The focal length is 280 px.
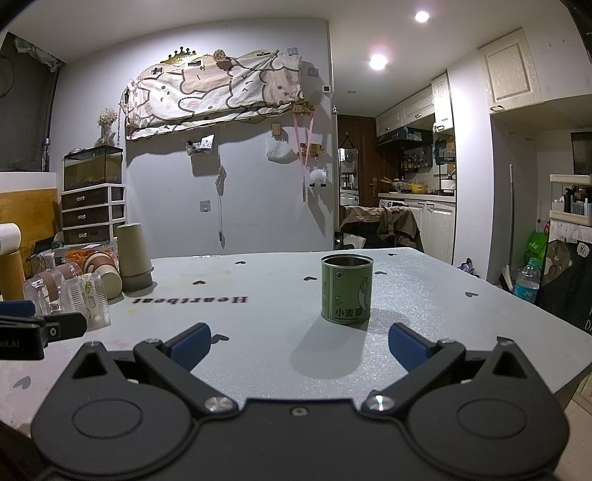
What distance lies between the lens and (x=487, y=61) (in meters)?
1.095

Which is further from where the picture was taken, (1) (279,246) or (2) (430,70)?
(2) (430,70)

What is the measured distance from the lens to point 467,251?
1721mm

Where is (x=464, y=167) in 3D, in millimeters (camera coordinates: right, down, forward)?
(1173, -644, 1662)

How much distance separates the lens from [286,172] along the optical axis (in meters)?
1.307

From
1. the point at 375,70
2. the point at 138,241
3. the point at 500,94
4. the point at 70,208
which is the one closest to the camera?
the point at 138,241

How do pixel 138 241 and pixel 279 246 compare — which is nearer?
pixel 138 241

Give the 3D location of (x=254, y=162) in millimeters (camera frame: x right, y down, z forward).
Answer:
(-234, -460, 1279)

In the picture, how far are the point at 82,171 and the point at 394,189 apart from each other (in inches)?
124.87

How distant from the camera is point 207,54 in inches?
43.55

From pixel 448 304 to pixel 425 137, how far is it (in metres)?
2.931

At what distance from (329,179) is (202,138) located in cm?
67.1

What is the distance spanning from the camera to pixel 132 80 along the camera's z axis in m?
1.076

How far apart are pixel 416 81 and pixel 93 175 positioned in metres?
2.525

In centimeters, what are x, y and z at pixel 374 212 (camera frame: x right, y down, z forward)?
(37.2, -22.5, 136.2)

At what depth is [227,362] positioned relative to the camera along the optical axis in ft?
0.890

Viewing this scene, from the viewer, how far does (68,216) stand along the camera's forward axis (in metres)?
0.993

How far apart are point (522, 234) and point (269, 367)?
1961 mm

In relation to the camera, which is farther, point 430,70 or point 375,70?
point 375,70

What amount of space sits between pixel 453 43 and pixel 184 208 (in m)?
1.970

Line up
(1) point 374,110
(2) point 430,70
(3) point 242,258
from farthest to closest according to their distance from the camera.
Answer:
(1) point 374,110 > (2) point 430,70 > (3) point 242,258

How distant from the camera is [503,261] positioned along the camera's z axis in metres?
1.477

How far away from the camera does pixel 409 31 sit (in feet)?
3.869
